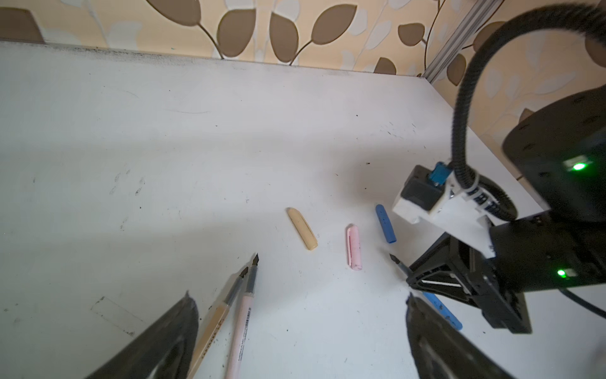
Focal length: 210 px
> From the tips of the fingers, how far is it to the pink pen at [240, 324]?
around 15.3 cm
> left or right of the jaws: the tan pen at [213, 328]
left
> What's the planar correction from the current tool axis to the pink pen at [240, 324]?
left: 6.1 cm; down: 12.1 cm
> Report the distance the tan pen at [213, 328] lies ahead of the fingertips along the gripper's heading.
around 6.5 cm
